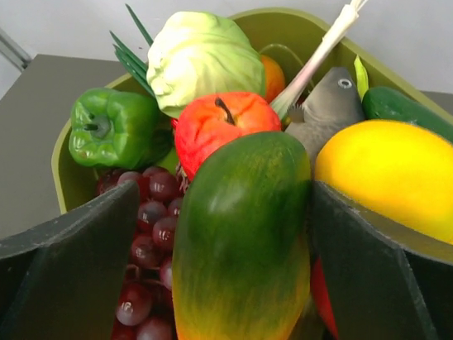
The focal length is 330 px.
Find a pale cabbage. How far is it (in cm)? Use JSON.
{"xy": [203, 59], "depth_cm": 22.5}
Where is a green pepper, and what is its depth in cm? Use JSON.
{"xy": [112, 129], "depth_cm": 26.8}
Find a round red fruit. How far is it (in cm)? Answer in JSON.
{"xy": [216, 126], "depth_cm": 18.1}
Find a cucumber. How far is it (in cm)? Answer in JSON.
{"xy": [431, 120], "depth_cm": 20.3}
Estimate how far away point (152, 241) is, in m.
0.194
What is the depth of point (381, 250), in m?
0.082
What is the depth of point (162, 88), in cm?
24.2
